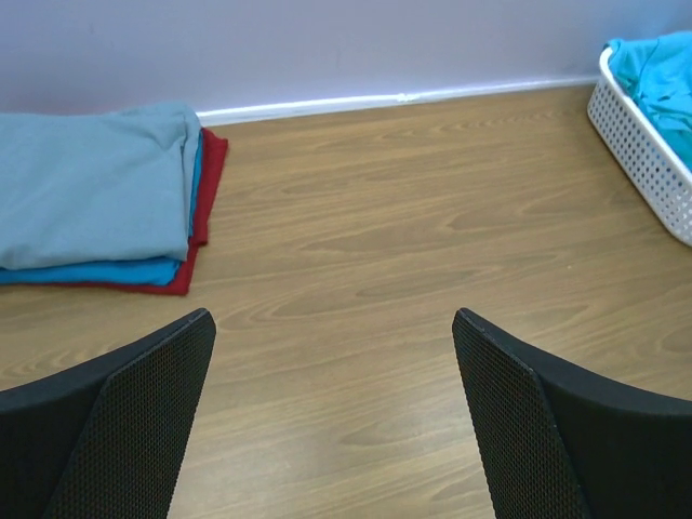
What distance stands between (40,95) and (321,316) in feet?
1.542

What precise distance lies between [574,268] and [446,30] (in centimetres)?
37.7

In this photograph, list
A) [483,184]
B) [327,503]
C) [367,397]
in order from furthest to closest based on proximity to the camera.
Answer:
[483,184] → [367,397] → [327,503]

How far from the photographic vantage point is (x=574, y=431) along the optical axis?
0.228 ft

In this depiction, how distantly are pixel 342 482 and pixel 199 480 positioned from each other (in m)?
0.127

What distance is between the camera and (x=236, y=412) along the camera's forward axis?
0.405 m

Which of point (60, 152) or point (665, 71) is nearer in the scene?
point (60, 152)

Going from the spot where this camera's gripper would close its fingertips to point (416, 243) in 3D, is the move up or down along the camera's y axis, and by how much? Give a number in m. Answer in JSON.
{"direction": "up", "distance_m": 0.044}

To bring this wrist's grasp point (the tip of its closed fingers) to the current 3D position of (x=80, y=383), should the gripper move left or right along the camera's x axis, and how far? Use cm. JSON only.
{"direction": "left", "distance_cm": 4.6}

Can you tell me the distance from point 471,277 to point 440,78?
0.355 meters

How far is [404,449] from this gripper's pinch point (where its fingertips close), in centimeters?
29.9

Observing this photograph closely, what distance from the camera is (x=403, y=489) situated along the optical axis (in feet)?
1.247

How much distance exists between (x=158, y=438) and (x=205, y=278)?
0.388m

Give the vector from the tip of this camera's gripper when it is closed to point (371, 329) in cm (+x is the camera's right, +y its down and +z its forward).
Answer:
(3.1, 5.1, 30.9)

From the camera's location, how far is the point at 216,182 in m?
0.541

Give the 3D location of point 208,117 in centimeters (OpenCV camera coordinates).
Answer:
(-20.5, -21.5, 61.4)

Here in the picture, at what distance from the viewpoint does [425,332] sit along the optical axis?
0.461 meters

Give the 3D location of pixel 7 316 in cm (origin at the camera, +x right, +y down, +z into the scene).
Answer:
(-35.8, 5.4, 43.8)

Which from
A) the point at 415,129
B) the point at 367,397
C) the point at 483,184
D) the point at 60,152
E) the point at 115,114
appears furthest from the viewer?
the point at 415,129

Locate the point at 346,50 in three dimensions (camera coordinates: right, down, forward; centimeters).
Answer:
(-0.3, -30.2, 59.3)

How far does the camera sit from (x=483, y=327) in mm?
121

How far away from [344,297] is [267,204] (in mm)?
161

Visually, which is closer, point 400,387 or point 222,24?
point 400,387

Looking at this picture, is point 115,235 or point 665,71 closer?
point 115,235

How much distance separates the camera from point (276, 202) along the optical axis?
0.539 metres

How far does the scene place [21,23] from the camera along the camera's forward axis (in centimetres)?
47.1

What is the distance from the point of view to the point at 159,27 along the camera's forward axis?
508mm
